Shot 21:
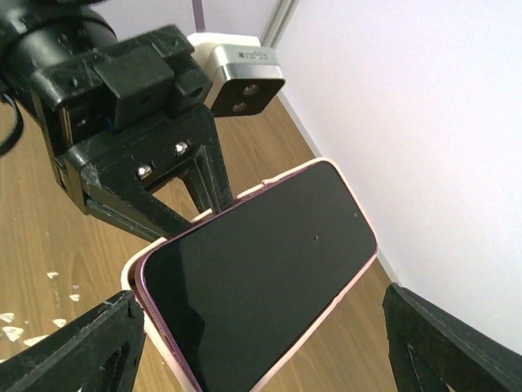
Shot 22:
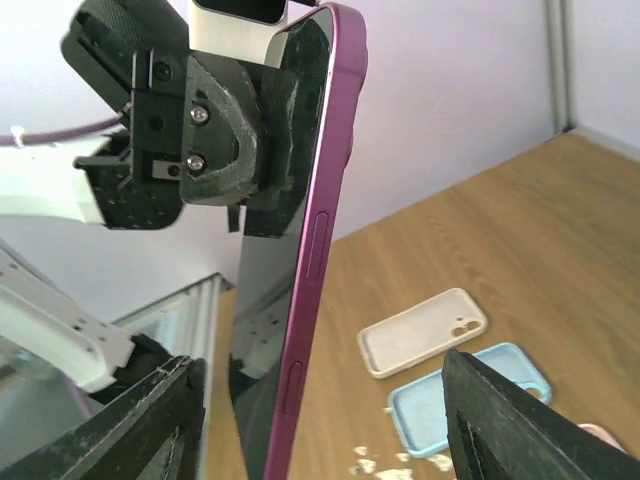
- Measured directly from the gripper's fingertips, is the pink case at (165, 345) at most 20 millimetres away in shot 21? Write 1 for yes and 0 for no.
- 0
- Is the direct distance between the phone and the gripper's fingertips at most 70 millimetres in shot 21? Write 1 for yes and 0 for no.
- 1
